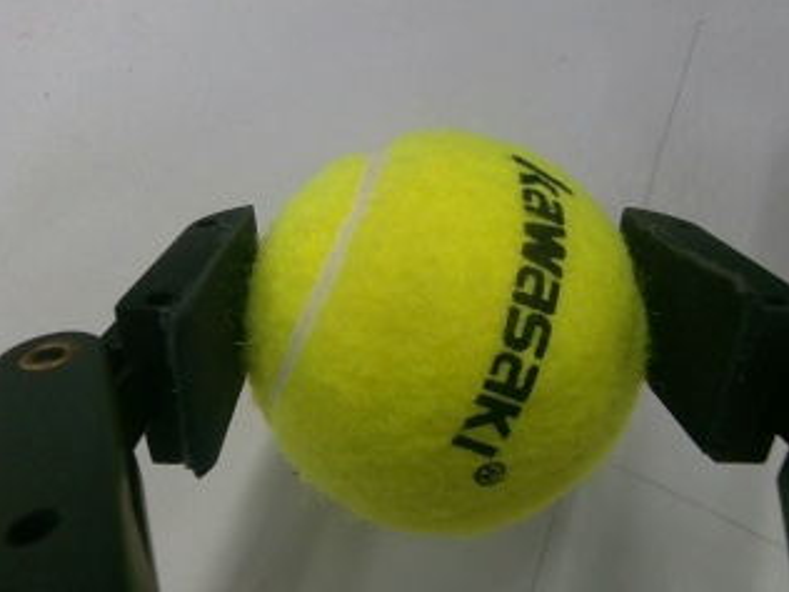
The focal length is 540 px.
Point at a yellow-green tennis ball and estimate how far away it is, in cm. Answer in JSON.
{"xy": [448, 330], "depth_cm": 7.4}
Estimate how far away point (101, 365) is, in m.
0.070
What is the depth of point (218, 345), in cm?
8.8
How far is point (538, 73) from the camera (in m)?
0.196
